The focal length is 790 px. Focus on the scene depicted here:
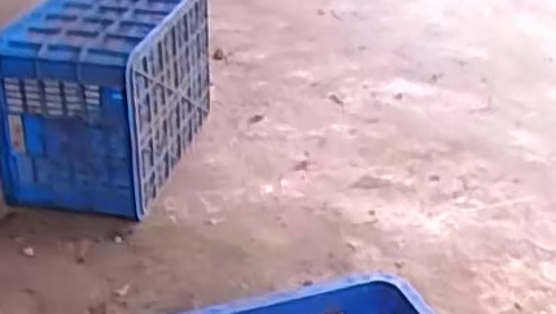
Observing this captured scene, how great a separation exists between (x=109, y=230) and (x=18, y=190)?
0.751 feet

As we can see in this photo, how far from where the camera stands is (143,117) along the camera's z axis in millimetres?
1543

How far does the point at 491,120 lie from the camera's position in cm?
203.6

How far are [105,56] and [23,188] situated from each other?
0.367 metres

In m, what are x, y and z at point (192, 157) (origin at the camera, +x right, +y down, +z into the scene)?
(-0.198, 0.001, 1.820)

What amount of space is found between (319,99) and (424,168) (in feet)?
1.428

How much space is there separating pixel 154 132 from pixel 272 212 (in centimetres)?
29.4

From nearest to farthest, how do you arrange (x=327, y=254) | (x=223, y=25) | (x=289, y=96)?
(x=327, y=254)
(x=289, y=96)
(x=223, y=25)

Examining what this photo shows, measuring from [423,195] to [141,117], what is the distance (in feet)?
2.019

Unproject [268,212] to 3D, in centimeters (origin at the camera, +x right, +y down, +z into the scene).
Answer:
(-1.9, 11.5, 164.3)

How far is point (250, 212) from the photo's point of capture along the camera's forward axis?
164.4cm

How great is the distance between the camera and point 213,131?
78.47 inches

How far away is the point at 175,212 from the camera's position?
64.79 inches

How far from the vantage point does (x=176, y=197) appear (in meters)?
1.681

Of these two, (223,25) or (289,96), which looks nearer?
(289,96)

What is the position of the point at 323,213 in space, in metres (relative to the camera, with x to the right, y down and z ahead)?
(0.094, 0.117, 1.644)

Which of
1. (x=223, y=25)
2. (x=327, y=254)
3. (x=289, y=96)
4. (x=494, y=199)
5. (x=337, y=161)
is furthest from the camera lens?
(x=223, y=25)

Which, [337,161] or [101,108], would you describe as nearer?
[101,108]

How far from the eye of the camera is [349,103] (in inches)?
85.39

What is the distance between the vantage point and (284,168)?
184.5 centimetres

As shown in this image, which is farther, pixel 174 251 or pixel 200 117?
pixel 200 117

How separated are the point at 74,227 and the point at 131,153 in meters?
0.189

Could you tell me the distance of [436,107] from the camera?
2.109m
